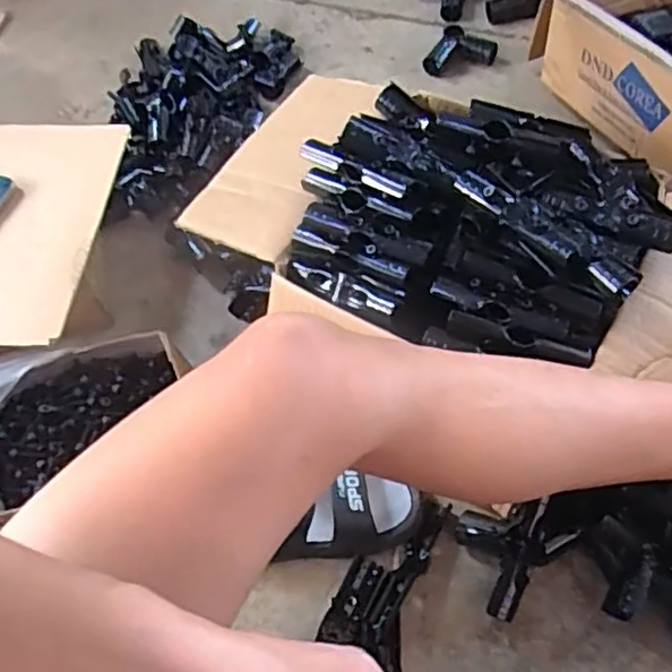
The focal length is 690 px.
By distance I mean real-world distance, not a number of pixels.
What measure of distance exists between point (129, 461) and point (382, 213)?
1.063 feet

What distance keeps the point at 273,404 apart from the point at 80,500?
0.465ft

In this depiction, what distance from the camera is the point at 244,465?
45.2 cm

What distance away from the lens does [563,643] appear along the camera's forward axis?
60.9cm

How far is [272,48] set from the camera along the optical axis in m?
1.047

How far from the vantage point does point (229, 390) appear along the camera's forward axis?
1.517 feet

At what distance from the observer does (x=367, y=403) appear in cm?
47.3

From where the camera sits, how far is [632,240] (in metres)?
0.614

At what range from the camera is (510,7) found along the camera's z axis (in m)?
1.023

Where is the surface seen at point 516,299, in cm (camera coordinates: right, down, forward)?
(16.5, -3.4, 61.5)

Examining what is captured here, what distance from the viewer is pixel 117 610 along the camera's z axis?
1.086ft

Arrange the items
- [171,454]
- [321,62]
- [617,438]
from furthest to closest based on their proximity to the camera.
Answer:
[321,62], [617,438], [171,454]

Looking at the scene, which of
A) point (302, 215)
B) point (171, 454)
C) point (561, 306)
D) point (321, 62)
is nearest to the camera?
point (171, 454)

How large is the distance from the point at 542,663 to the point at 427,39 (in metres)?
0.866

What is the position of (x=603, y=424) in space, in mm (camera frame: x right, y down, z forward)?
(206, 68, 510)

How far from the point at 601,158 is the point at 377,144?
235mm

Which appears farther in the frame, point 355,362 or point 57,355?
point 57,355

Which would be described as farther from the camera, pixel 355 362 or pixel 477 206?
pixel 477 206

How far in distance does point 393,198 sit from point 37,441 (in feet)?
1.353

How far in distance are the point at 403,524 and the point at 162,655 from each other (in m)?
0.367

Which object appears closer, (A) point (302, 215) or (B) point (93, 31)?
(A) point (302, 215)

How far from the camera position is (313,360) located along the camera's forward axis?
0.469 metres

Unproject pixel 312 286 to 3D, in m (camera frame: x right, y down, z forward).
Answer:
(-0.021, -0.049, 0.693)
